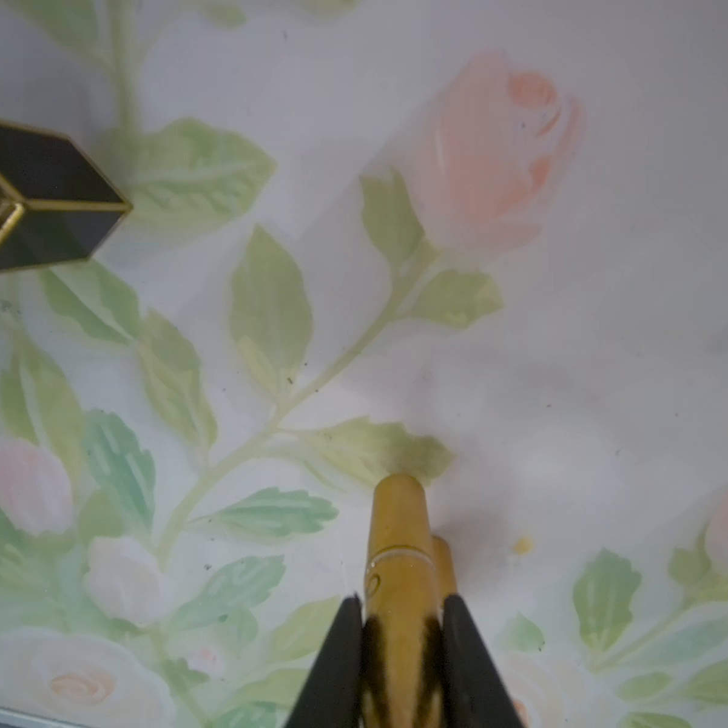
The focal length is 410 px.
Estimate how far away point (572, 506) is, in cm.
15.6
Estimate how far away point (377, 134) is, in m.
0.112
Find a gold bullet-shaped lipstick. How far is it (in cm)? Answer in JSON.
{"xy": [401, 582], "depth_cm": 9.2}
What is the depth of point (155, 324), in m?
0.130
